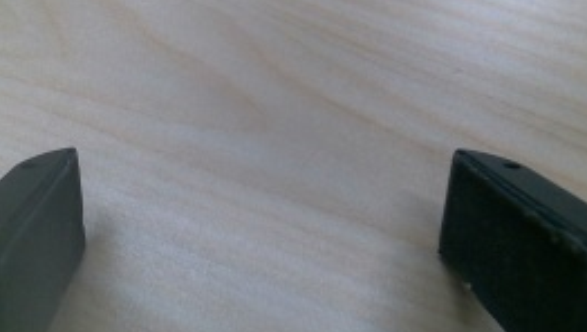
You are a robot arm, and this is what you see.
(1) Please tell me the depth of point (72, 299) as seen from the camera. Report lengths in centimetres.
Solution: 9 cm
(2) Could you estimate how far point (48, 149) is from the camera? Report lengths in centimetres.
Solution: 11 cm
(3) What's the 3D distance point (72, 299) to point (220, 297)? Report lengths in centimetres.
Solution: 3 cm
